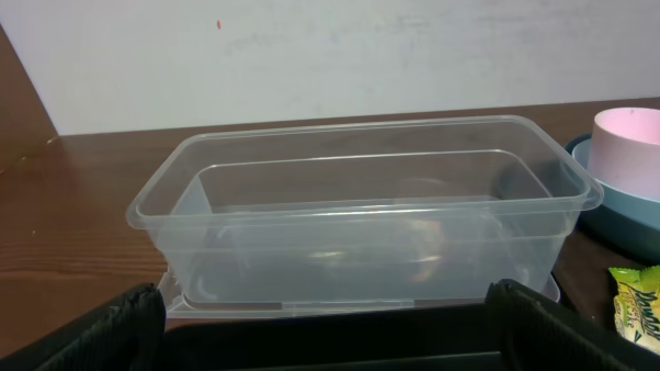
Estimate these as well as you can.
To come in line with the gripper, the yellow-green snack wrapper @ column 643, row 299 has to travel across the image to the left.
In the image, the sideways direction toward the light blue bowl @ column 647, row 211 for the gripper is right.
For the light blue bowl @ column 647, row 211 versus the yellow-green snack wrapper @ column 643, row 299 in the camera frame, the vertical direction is up.
